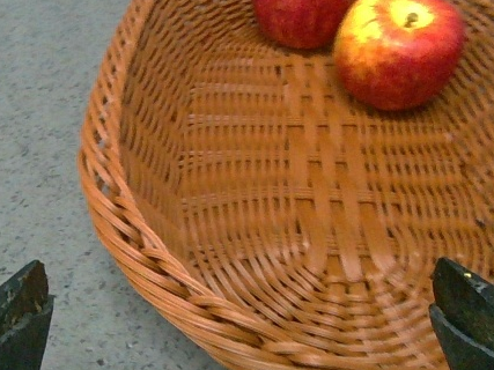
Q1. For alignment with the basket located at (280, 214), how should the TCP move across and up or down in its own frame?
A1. 3.7cm to the right and 6.6cm down

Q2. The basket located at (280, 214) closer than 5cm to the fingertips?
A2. no

